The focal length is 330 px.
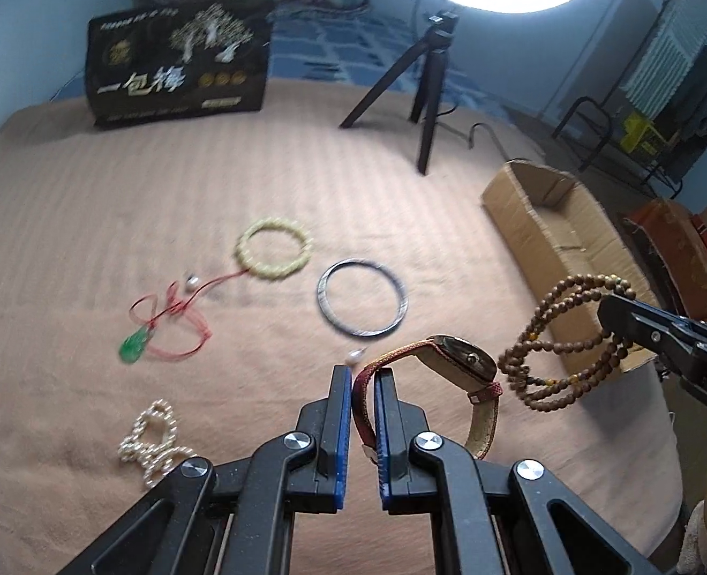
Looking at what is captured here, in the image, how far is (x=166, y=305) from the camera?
211mm

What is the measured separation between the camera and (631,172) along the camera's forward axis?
187.9cm

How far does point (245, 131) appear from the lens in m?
0.34

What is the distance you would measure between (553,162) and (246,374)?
1.73 meters

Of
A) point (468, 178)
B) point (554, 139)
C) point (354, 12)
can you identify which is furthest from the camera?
point (554, 139)

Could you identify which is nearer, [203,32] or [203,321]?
[203,321]

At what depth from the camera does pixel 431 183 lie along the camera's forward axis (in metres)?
0.37

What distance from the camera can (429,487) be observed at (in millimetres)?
65

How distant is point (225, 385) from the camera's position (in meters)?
0.19

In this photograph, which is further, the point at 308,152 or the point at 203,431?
the point at 308,152

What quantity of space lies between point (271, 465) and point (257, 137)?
35.6cm

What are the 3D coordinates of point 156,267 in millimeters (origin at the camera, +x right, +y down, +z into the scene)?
(-154, -16, 225)

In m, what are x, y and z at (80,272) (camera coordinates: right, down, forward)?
(-0.224, -0.013, 0.202)

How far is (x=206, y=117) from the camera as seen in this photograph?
1.125 feet

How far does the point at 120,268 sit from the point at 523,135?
0.71 m

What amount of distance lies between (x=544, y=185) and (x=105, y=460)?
0.53m

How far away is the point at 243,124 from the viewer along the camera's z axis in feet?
1.15
